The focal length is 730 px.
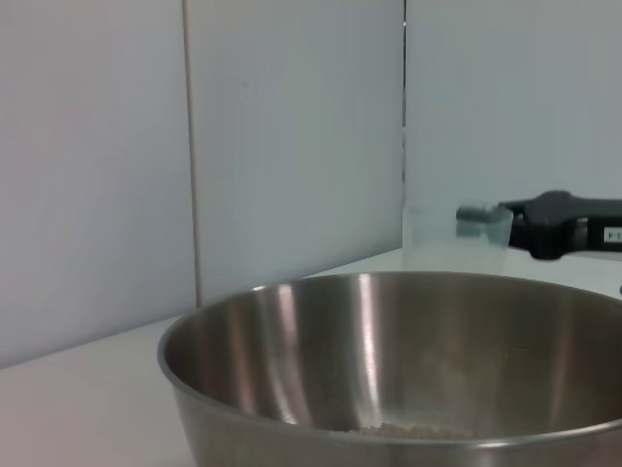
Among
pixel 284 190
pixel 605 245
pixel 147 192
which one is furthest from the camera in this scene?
pixel 284 190

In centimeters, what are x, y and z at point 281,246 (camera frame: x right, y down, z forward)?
(-3.3, 1.4, 79.9)

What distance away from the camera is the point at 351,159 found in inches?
34.62

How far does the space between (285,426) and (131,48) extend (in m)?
0.455

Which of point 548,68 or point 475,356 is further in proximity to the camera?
point 548,68

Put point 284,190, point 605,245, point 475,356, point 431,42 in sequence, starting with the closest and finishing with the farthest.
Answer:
1. point 475,356
2. point 605,245
3. point 284,190
4. point 431,42

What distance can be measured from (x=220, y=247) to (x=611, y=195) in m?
0.468

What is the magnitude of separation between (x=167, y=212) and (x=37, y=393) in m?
0.216

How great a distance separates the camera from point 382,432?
1.261 feet

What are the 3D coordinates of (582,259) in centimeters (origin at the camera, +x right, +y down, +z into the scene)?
(33.0, 3.2, 88.2)

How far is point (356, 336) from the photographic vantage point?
40.1 centimetres

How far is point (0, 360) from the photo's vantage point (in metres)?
0.555

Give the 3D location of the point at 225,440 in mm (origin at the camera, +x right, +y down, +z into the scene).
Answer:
(-28, 67, 236)

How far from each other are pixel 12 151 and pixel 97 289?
0.137 m

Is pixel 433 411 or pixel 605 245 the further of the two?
pixel 605 245

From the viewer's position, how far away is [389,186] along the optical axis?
3.157ft

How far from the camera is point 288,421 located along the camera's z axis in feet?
1.218

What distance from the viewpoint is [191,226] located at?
687 mm

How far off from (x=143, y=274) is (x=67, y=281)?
0.252 feet

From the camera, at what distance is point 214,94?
681 mm

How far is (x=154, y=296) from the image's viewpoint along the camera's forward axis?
66.4 centimetres

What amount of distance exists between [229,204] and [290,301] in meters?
0.345

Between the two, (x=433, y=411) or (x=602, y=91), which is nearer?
(x=433, y=411)
